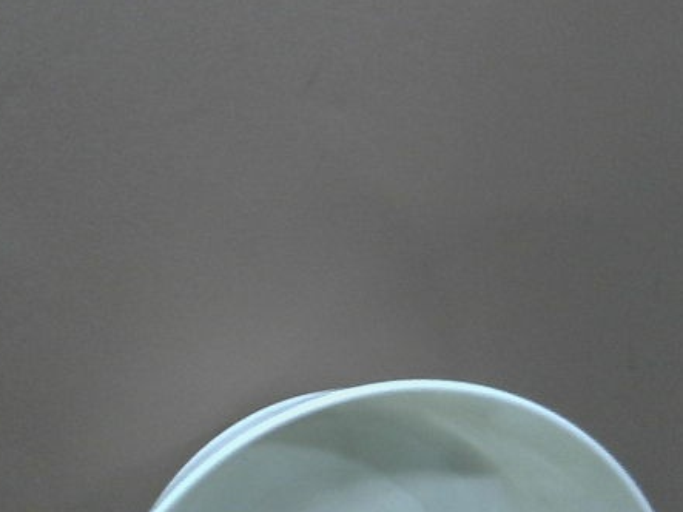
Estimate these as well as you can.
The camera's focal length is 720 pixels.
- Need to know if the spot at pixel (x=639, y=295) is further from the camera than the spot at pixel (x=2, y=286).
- Yes
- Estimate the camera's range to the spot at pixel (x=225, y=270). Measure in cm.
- 16.2 cm
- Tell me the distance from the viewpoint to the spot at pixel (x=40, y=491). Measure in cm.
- 15.0 cm
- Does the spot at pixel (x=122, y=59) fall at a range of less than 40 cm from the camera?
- Yes
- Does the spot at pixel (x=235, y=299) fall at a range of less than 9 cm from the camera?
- No
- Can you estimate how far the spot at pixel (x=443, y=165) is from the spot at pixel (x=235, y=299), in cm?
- 6.0 cm
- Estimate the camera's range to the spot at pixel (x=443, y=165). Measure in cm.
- 17.7 cm
